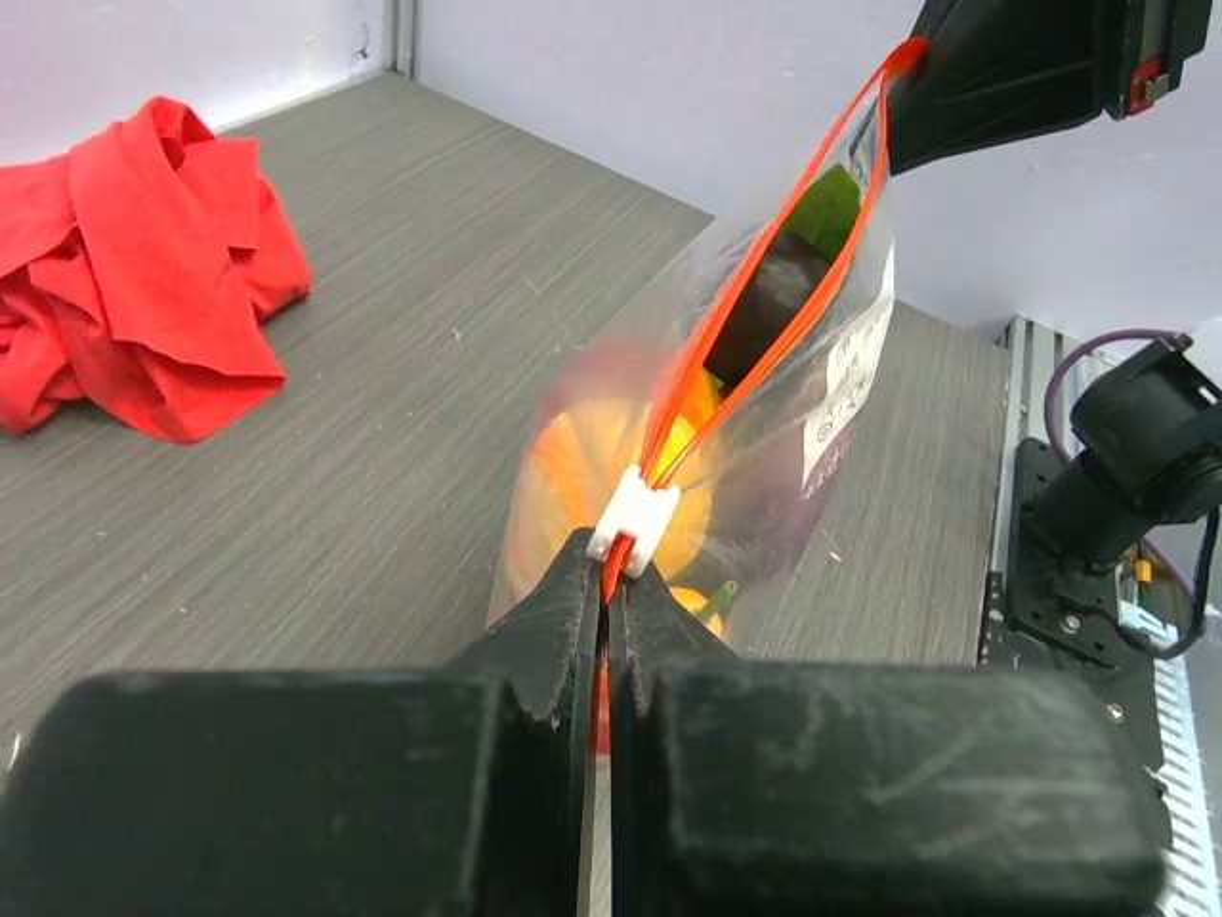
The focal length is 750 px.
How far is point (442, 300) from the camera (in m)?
0.554
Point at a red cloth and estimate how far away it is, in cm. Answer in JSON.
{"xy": [149, 249], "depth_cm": 39.1}
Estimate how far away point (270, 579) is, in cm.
37.2
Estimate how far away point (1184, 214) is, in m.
0.635
